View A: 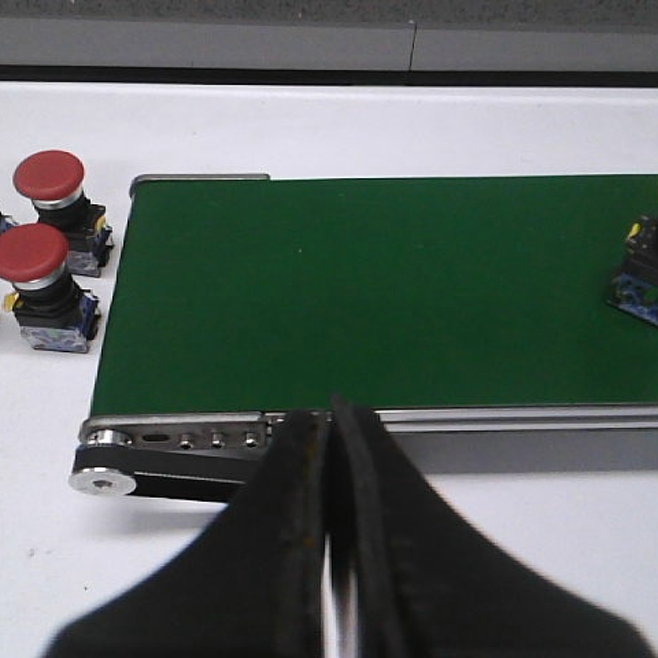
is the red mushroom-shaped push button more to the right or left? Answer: left
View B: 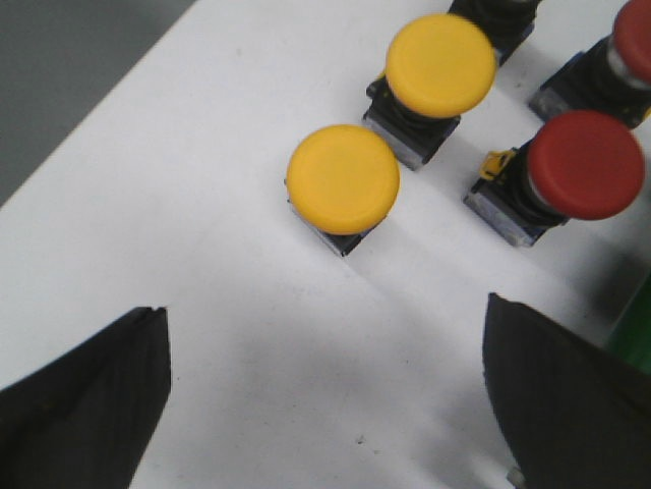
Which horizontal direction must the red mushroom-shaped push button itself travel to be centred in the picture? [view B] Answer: left
